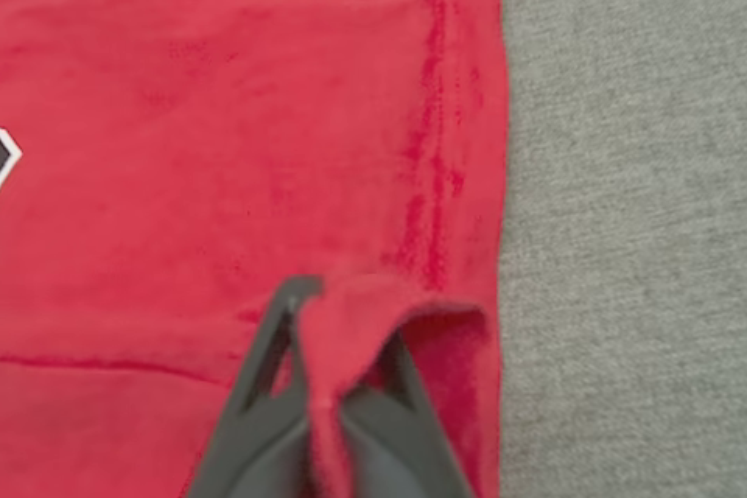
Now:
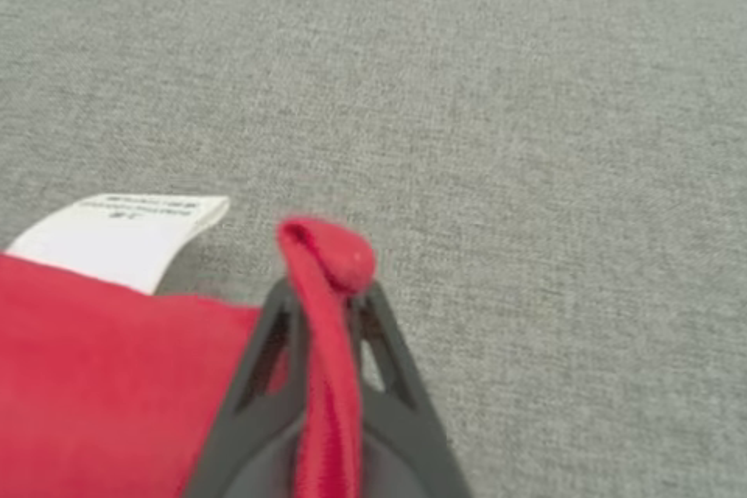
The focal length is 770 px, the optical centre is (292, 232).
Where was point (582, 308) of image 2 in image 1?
out of view
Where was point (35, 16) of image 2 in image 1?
out of view
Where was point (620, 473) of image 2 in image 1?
out of view
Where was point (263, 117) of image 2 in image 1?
out of view
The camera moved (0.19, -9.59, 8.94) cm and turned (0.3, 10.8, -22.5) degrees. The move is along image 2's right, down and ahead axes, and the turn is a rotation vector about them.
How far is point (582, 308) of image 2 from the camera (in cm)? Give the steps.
Same point in image 1: out of view, so can't triangulate
Estimated depth: about 15.6 cm
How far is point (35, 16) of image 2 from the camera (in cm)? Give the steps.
Same point in image 1: out of view, so can't triangulate
Estimated depth: about 21.9 cm
